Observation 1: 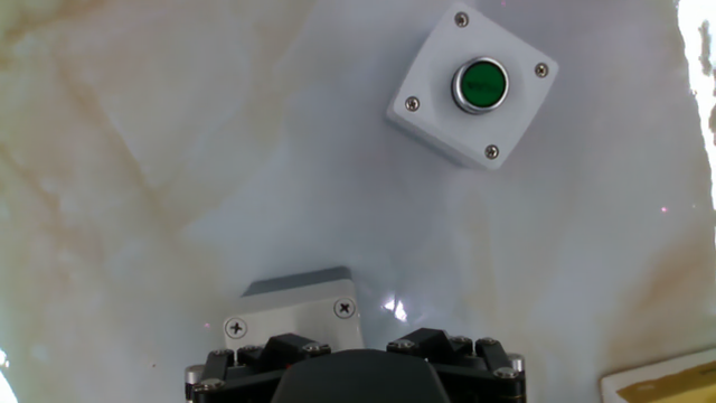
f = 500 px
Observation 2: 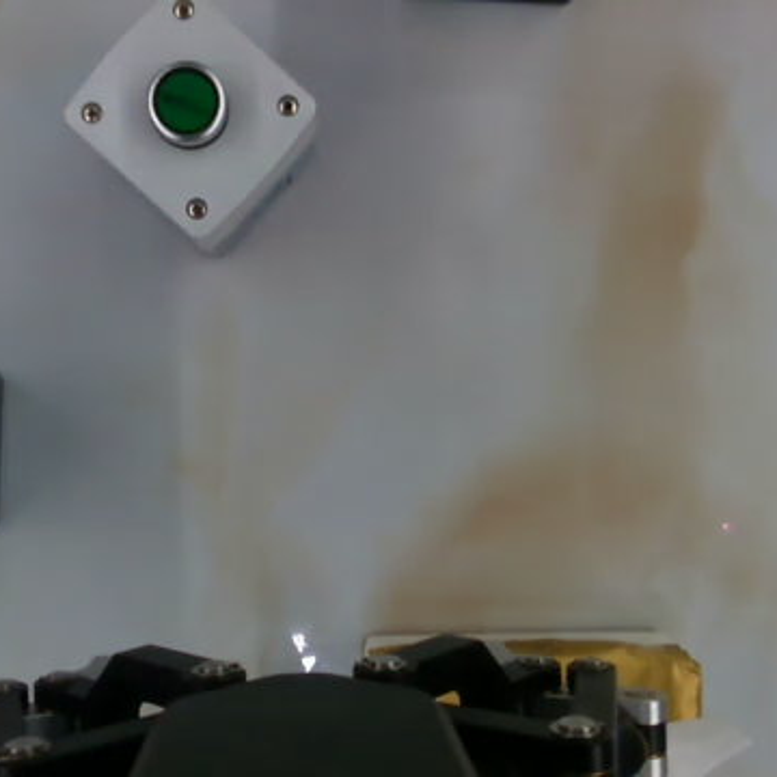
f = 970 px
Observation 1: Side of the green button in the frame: right.
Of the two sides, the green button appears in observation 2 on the left.
